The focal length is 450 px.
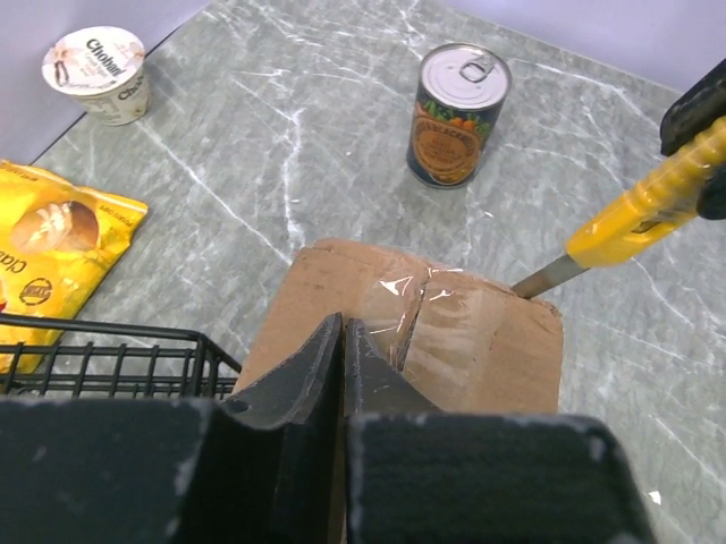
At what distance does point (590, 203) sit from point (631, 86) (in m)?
0.180

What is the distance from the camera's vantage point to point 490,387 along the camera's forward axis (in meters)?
0.143

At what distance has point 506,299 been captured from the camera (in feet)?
0.514

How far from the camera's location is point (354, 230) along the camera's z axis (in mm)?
418

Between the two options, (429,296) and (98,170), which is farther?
(98,170)

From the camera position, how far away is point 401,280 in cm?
16.0

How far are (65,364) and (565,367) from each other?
1.358 ft

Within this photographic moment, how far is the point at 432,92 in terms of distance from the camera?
1.142 feet

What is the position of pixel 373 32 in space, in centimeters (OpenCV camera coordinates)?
(1.5, -29.3, 53.2)

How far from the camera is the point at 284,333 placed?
0.152 meters

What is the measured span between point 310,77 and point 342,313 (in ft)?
1.381

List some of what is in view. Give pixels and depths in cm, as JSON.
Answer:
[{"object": "tin can", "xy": [456, 113], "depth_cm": 34.7}]

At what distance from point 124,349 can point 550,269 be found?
0.206 m

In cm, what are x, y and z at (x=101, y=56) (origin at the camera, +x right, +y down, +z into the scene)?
(-26.0, -21.9, 43.8)

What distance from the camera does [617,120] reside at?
48.0 cm

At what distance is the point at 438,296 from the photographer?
0.157 meters

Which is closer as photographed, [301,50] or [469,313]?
[469,313]

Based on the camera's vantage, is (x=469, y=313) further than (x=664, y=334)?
No
